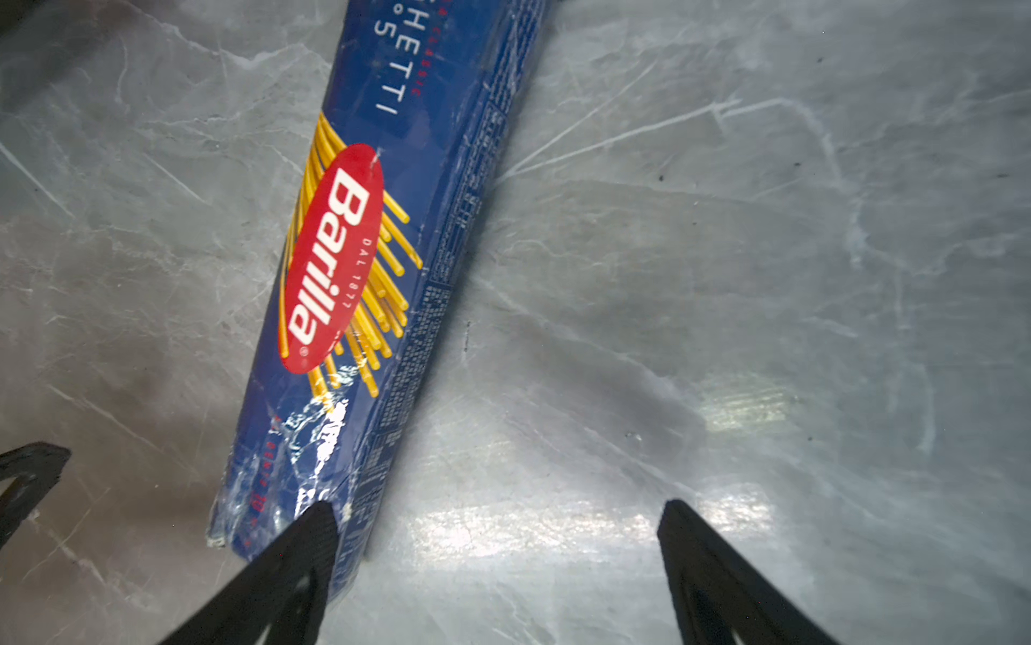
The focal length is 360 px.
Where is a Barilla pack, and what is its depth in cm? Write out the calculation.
Position in the image: (431, 61)
Opposite edges: (285, 245), (447, 300)
Size in pixels = √((447 - 285)² + (300 - 245)²) = 171 px
Actual size ≈ 6.6 cm
Distance from the camera = focal length · actual size / size in pixels = 360 · 6.6 / 171 = 13.9 cm
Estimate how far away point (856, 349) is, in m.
0.122
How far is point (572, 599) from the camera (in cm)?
15.1
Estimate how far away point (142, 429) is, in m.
0.230
